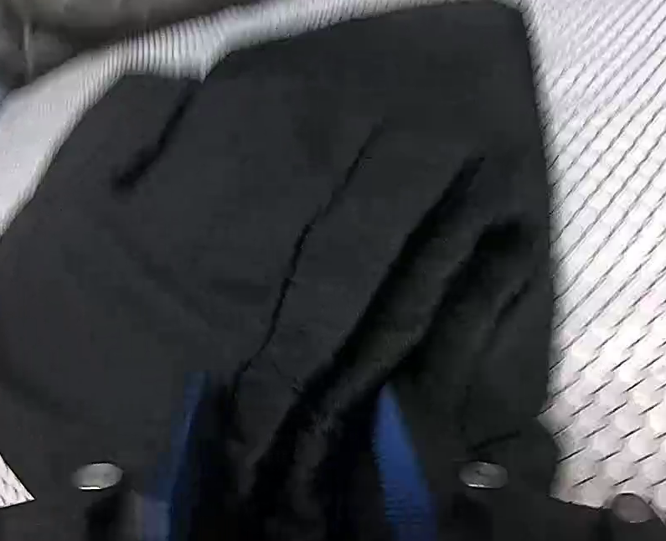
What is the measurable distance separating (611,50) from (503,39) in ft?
0.222

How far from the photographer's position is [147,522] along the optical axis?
0.070 metres

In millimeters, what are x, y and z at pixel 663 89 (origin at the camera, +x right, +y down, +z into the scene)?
(164, -85, 204)

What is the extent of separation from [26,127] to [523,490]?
709 mm

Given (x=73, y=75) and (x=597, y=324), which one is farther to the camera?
(x=73, y=75)

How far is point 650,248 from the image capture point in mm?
164

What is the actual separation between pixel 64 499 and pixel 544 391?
13.5 centimetres

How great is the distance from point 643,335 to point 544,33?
20.5 centimetres

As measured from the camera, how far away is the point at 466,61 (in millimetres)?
230

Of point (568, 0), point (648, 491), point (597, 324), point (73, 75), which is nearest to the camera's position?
point (648, 491)

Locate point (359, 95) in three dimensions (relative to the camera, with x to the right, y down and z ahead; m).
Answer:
(0.013, -0.082, 0.232)

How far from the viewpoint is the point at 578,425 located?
0.459 feet

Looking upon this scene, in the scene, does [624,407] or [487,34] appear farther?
[487,34]

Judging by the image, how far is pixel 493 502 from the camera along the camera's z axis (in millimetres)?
71

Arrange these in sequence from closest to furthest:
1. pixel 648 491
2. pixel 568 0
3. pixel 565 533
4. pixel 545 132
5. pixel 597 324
1. pixel 565 533
2. pixel 648 491
3. pixel 597 324
4. pixel 545 132
5. pixel 568 0

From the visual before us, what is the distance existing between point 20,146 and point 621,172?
0.626 m

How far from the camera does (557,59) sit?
250mm

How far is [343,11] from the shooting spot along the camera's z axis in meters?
0.407

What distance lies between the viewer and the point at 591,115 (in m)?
0.214

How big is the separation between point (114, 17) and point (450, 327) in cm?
64.4

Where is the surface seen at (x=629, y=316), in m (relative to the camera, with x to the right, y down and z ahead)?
(0.100, 0.016, 0.154)

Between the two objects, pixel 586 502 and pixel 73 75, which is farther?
pixel 73 75

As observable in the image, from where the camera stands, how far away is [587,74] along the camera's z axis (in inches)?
9.14
